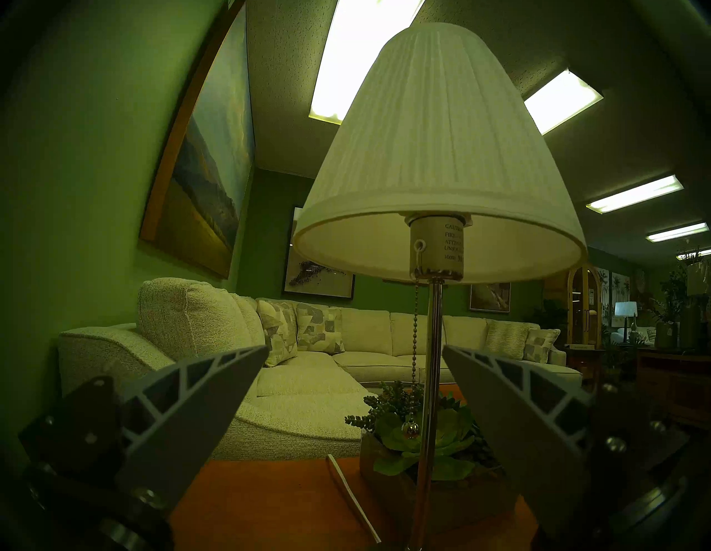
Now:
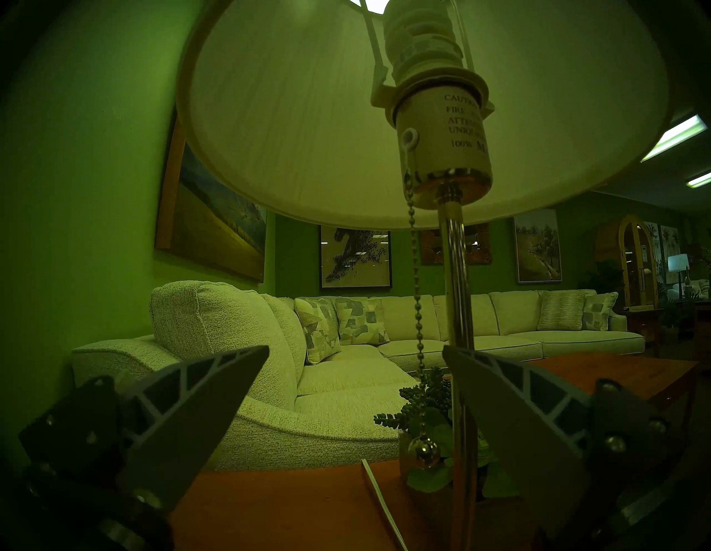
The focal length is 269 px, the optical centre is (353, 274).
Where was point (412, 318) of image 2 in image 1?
[368, 331]
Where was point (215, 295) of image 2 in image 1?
[202, 296]
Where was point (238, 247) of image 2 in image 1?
[211, 242]
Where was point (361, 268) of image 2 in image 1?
[325, 276]
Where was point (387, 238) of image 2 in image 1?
hidden
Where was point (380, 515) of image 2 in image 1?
[345, 499]
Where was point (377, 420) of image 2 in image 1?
[347, 420]
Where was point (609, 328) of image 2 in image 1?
[548, 361]
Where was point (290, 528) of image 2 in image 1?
[271, 508]
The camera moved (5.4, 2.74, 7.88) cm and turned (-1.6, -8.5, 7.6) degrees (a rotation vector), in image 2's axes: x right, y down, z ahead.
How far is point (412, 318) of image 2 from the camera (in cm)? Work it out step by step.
In image 1: (368, 331)
Lens distortion: small
With the camera's turn undone = (368, 331) rotated by (1.6, 8.5, -7.6) degrees = (415, 319)
Disparity in x = 415 - 412 = 3 px, too small to triangulate
Estimated depth ≈ 251.1 cm
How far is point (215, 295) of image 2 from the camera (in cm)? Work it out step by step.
In image 1: (202, 296)
Lens distortion: small
With the camera's turn undone = (202, 296) rotated by (1.6, 8.5, -7.6) degrees = (254, 303)
Disparity in x = 254 - 215 = 39 px
Pixels from centre = 254 - 353 = -99 px
Depth = (focal length × move right - pixels from centre × move ahead) / disparity = (269 × 5.4 - (-99) × 7.88) / 39 = (1452.6 - (-780.12)) / 39 = 2232.72 / 39 = 57.2 cm
